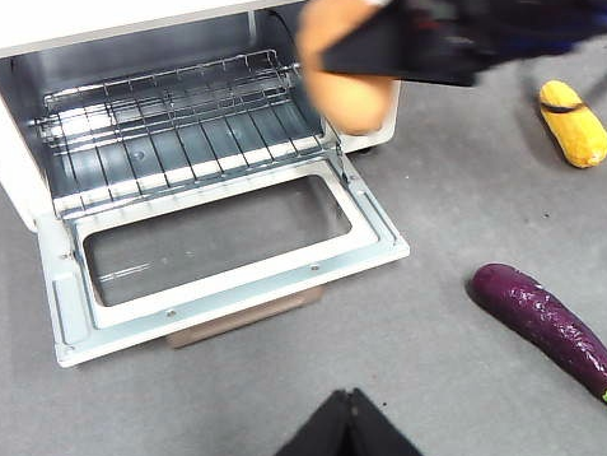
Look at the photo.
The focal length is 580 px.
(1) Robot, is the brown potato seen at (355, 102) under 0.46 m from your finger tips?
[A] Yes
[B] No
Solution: A
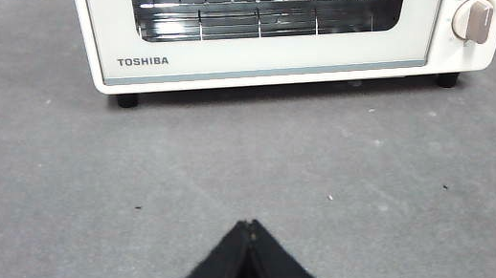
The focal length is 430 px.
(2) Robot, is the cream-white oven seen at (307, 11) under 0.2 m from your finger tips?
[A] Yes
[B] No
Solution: B
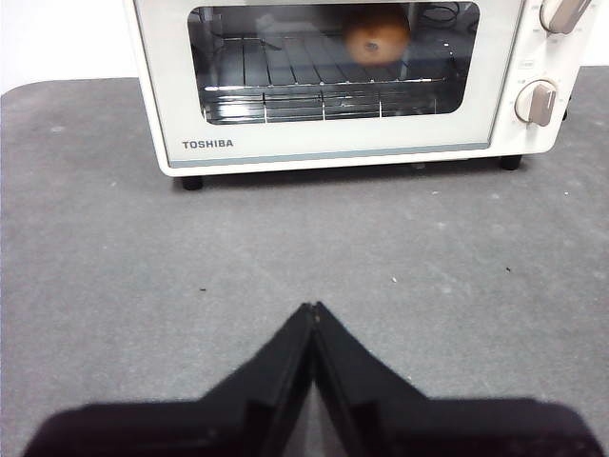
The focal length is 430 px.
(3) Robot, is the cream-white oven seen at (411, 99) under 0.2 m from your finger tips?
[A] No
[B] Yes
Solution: A
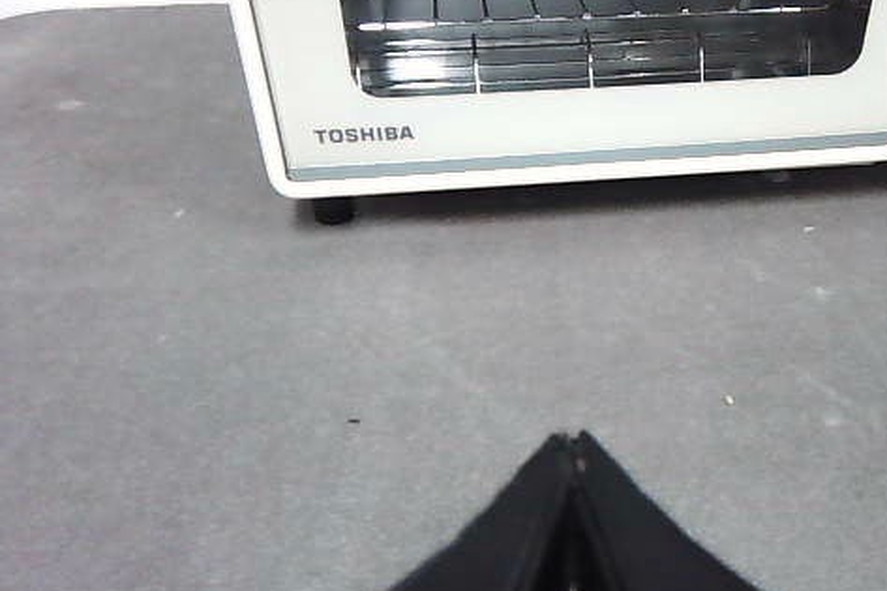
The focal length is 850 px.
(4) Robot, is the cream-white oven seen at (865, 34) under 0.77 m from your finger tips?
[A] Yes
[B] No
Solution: A
